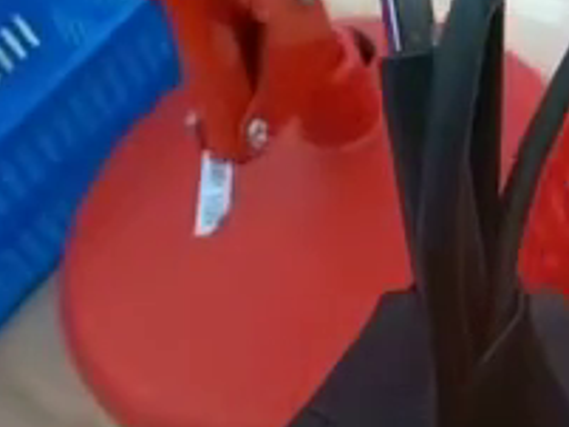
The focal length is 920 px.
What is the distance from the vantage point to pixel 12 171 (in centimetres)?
26.7

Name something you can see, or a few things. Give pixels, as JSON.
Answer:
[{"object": "doubled stretch", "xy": [468, 238]}, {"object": "black USB cable", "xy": [460, 128]}]

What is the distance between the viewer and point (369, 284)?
0.222m

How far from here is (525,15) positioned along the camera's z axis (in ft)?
0.997

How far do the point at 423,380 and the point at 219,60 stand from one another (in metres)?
0.133

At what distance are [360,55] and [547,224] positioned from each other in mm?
81

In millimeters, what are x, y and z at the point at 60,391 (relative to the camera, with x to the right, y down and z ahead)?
(-62, 50, 271)

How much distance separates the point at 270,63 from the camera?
0.209 m

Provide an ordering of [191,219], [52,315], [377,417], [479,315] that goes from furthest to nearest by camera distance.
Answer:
[52,315] → [191,219] → [479,315] → [377,417]

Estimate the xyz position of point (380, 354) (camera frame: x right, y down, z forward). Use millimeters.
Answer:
(9, 13, 86)

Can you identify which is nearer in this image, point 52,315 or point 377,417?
point 377,417

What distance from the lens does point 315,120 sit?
249 millimetres

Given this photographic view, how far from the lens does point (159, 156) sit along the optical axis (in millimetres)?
277

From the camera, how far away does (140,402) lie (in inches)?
8.85

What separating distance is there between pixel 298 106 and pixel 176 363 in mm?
69

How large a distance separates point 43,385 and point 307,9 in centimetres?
13.6

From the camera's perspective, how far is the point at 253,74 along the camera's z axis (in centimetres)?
20.9
